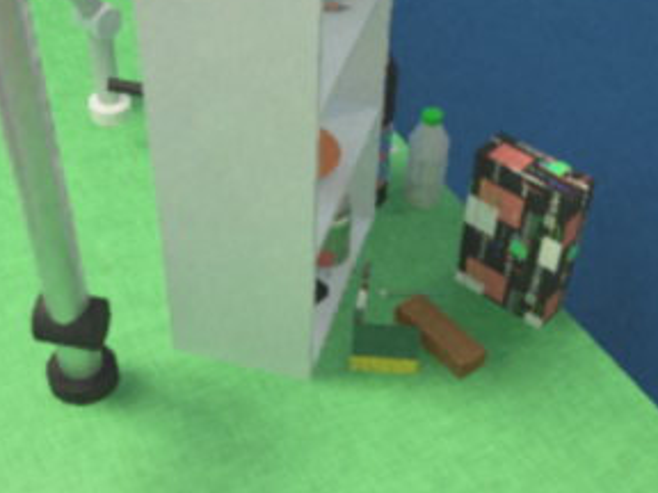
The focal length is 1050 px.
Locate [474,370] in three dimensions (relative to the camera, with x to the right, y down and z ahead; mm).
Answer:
(199, 171, 1417)

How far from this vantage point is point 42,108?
3.531 feet

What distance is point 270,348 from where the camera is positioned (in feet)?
4.511

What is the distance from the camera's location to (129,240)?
159.3 cm

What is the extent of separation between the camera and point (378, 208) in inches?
65.71

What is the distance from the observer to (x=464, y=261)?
1.519 meters

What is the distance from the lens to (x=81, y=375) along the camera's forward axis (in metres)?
1.341

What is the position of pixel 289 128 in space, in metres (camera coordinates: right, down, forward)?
(-0.041, -0.124, 1.133)

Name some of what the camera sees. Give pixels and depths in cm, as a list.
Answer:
- bottle [426,160]: 161.0 cm
- sponge [384,348]: 140.0 cm
- block [442,336]: 142.4 cm

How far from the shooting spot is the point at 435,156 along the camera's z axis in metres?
1.605

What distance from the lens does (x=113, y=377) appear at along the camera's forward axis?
1.357 meters
